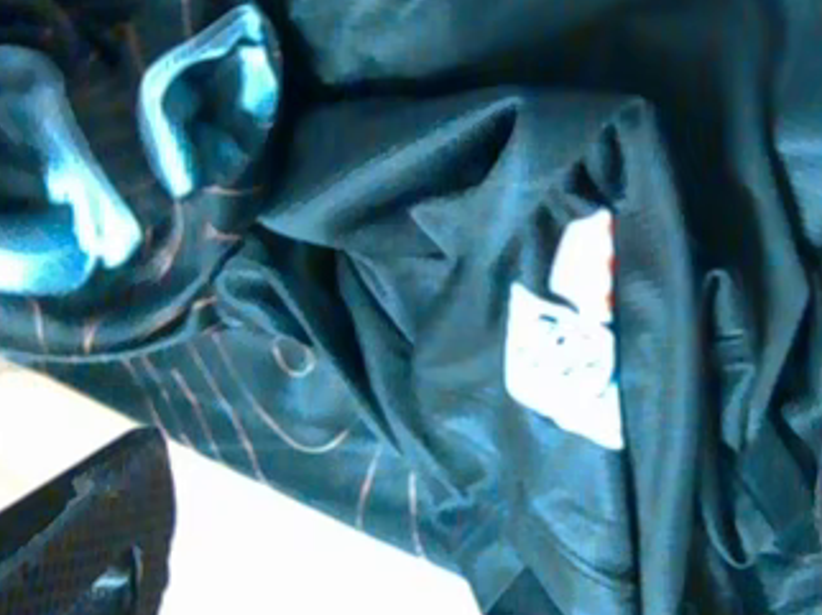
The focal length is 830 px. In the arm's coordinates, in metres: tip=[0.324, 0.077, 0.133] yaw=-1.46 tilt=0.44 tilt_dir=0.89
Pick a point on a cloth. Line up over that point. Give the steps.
Cloth: pixel (516, 294)
Where the gripper would land: (632, 292)
Offset right in the image ≈ -0.029 m
Offset up in the image ≈ -0.004 m
Image right, in the arm's axes = (cos(yaw), sin(yaw)) = (cos(-1.46), sin(-1.46)) = (0.111, -0.994)
Image up, in the arm's axes = (-sin(yaw), cos(yaw)) = (0.994, 0.111)
Move = offset right × image right + offset up × image up = -0.029 × (0.111, -0.994) + (-0.004) × (0.994, 0.111) = (-0.007, 0.028) m
Target = tip + move = (0.324, 0.077) + (-0.007, 0.028) = (0.317, 0.105) m
Length of the move = √((-0.007)² + 0.028²) = 0.029 m
Lined up before moving (within 0.02 m)? 0.029 ≥ 0.02, so no
